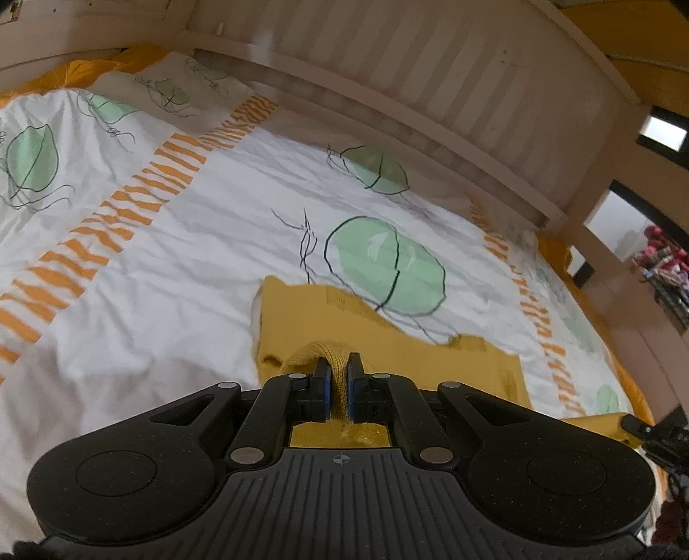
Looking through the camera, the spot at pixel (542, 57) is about 0.84m away.
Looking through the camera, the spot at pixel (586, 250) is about 1.03m away.
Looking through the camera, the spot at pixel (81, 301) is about 0.24m away.
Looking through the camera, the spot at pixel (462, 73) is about 0.94m away.
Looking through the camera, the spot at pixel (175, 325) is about 0.29m away.
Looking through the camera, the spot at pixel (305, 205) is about 0.56m away.
